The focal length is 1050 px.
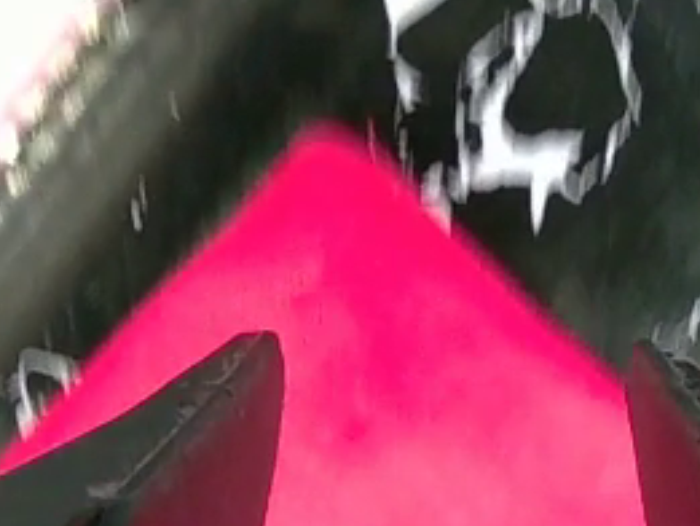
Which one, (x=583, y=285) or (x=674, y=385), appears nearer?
(x=674, y=385)

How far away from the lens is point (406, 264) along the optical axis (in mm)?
173

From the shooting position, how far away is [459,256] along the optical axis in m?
0.173

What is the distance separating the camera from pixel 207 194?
0.173m

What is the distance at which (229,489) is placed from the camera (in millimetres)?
127

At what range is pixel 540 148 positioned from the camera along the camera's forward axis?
0.555 ft

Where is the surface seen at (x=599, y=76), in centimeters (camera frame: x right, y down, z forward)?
(4.0, -3.0, 16.6)

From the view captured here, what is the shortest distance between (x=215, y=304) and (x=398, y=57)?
0.050 metres

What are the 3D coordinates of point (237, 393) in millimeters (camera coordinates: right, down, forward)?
(-13, 16, 128)

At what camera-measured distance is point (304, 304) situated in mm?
176

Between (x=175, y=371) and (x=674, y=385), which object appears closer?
(x=674, y=385)

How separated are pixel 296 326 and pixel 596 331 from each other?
2.02 inches

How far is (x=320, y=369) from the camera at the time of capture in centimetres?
17.9

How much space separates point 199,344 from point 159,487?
81 millimetres

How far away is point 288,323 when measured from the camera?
0.579ft

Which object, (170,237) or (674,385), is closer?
(674,385)

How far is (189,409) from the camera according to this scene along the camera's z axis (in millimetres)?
116

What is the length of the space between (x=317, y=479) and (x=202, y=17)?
0.080 m

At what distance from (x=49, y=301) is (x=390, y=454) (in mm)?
63

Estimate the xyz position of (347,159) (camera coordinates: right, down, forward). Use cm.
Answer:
(0.0, -1.7, 17.0)
